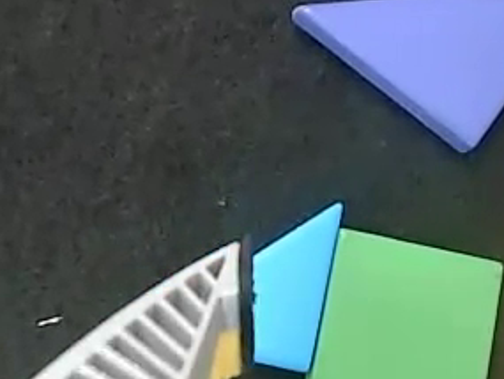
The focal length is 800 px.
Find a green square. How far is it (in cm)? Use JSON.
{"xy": [404, 351], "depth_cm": 15.6}
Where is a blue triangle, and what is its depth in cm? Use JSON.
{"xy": [450, 57], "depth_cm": 16.9}
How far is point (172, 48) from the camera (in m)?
0.168
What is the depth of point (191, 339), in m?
0.107
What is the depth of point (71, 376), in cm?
9.7
